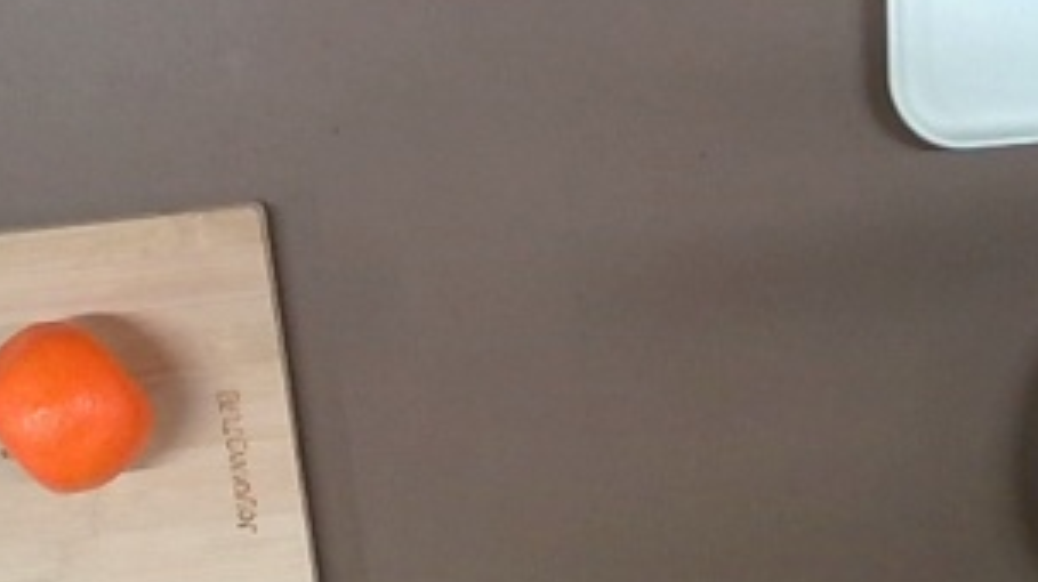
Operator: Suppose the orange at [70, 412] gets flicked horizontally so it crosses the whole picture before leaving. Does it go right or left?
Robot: right
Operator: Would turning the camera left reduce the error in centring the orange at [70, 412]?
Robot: yes
